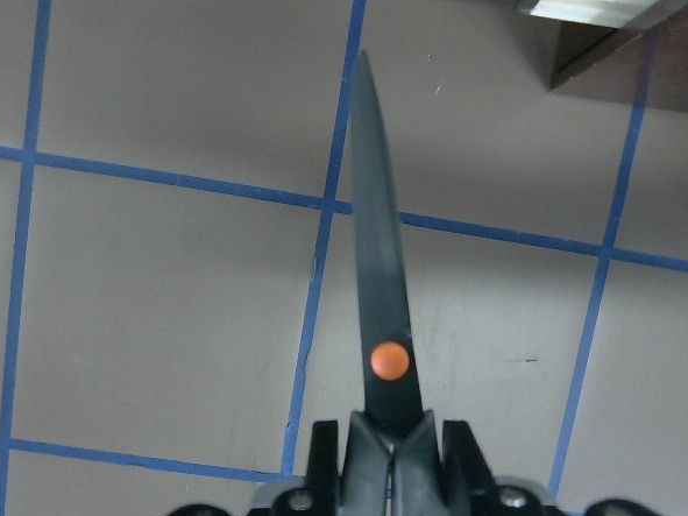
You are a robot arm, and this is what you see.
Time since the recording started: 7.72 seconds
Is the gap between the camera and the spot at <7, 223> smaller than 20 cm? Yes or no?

No

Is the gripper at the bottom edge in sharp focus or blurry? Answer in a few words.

Somewhat blurry.

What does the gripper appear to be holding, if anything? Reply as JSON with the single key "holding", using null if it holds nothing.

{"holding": "dark grey blade-like object with an orange dot"}

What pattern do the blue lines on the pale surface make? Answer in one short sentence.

The blue lines cross to form a grid of four-sided cells.

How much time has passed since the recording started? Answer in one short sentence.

7.72 seconds have passed since the recording started.

